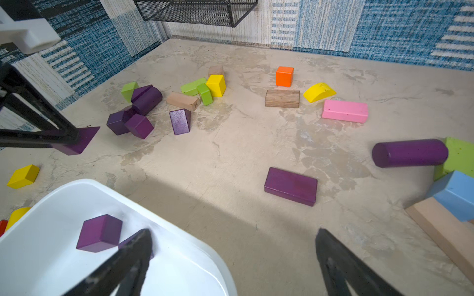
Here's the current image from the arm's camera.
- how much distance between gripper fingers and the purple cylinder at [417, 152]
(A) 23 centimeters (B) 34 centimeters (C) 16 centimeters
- (A)
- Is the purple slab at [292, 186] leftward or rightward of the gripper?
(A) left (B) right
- (B)
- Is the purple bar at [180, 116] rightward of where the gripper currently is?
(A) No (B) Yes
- (A)
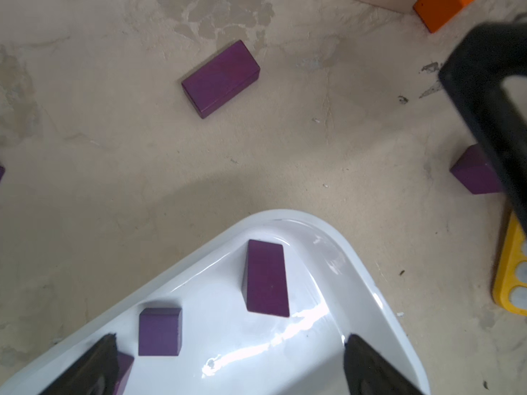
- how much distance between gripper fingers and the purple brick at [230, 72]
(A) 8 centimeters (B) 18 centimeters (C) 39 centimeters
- (B)
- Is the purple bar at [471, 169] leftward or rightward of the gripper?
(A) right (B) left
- (A)
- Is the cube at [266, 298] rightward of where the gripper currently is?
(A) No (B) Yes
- (B)
